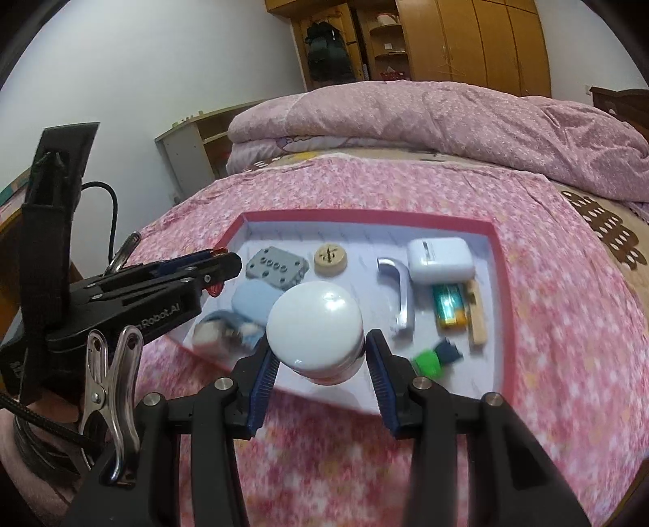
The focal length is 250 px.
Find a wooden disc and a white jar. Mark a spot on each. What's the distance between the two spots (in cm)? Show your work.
Wooden disc: at (331, 260), depth: about 22.9 cm
White jar: at (315, 330), depth: about 9.8 cm
Gap across the image: about 3.6 cm
Depth gap = 22.9 - 9.8 = 13.1 cm
Total distance = sqrt(gap across the image^2 + depth gap^2) = sqrt(3.6^2 + 13.1^2) = 13.6 cm
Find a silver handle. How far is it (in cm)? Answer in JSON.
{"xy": [405, 292], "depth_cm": 18.3}
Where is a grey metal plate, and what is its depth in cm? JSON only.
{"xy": [276, 266], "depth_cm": 24.6}
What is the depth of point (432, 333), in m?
0.173
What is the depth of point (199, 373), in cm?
19.2
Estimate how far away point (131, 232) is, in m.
1.165
